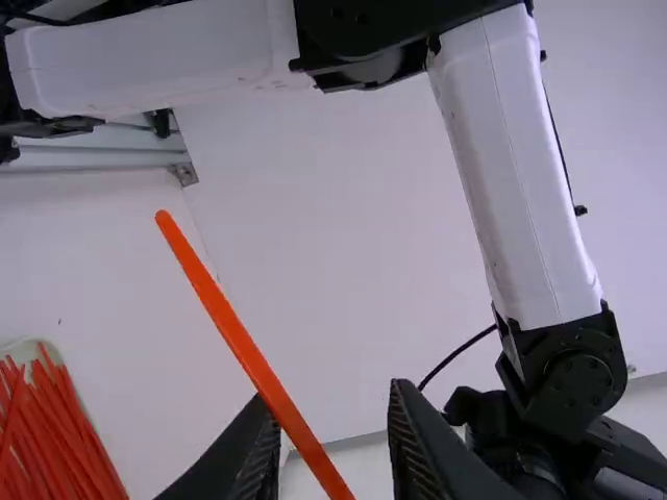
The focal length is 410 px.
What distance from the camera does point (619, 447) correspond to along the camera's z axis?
260 mm

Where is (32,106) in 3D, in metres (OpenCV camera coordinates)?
(-0.198, -0.097, 0.266)

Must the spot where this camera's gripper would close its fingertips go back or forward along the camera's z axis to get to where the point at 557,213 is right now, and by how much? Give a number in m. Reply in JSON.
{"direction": "forward", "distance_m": 0.136}

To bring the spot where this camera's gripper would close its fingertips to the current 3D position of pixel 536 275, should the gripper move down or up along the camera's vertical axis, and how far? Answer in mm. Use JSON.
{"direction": "up", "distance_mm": 23}

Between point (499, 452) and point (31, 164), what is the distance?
52.1 centimetres

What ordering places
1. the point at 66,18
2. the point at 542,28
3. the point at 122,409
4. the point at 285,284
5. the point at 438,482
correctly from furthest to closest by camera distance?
the point at 285,284
the point at 542,28
the point at 122,409
the point at 66,18
the point at 438,482

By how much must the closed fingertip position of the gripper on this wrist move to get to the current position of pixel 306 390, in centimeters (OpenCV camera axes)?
(-6.0, 25.5, 77.9)

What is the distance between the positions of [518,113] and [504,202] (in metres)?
0.049

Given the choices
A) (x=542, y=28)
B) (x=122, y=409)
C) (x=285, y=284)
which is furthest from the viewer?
(x=285, y=284)

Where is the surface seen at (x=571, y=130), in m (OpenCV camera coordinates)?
(0.401, -0.210, 0.686)

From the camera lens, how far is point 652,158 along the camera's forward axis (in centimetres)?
68.3

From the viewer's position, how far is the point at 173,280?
68.9 centimetres

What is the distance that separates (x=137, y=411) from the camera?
0.527 meters

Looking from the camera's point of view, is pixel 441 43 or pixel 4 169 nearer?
pixel 441 43

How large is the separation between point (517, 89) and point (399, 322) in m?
0.634

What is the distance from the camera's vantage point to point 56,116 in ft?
0.904

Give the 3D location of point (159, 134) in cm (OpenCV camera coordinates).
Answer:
(-30.1, -20.7, 70.0)

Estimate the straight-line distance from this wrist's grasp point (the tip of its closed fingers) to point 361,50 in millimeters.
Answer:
186

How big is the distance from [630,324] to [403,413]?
2.845ft

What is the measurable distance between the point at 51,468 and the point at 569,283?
19.05 inches

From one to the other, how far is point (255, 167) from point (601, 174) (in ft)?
2.019

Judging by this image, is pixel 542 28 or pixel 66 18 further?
pixel 542 28

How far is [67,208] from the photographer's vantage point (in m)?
0.514

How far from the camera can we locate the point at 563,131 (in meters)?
0.687

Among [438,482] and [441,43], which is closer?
[438,482]

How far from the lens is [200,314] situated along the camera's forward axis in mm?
736

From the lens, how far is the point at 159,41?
0.249 m
